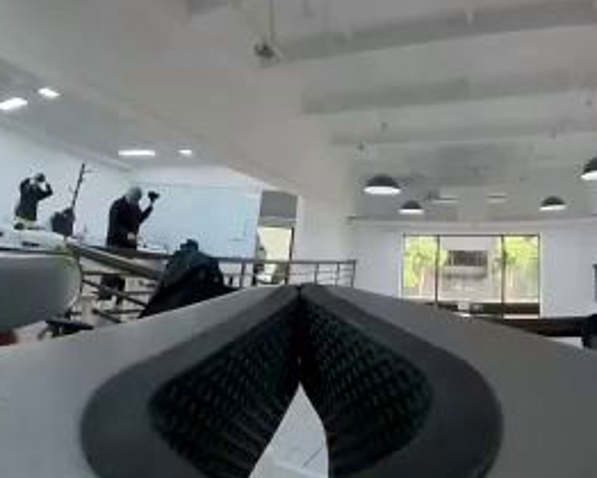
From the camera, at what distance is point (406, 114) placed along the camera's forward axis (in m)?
4.567

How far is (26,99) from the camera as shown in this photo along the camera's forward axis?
158.83 inches

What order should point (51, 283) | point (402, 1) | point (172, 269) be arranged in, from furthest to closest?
point (402, 1)
point (172, 269)
point (51, 283)

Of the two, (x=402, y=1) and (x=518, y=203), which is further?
(x=518, y=203)

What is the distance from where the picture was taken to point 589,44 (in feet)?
8.590

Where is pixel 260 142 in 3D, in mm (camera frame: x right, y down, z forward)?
(-500, -1237, 4364)

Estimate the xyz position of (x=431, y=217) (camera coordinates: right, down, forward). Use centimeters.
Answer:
(237.3, -30.2, 604.2)

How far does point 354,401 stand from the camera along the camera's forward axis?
98 millimetres

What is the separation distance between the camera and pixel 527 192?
210.39 inches

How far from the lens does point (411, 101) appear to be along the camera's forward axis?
415.4cm

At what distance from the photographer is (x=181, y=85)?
3.177m

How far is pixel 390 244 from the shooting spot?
6.261 metres

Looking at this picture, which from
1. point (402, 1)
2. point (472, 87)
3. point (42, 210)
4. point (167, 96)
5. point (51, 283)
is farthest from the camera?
point (42, 210)

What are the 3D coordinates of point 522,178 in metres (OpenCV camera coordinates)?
(3.924, -0.821, 5.392)

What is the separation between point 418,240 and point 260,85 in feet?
12.803

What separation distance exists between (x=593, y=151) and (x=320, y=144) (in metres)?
4.567

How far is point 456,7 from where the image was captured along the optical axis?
2576 millimetres

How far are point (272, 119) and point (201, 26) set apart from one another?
1689 mm

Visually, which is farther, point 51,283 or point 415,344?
point 51,283

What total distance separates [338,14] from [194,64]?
5.328 feet

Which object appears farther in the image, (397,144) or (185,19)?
(397,144)

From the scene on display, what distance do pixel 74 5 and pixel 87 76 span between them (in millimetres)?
610

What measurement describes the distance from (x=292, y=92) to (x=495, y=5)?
9.445 ft
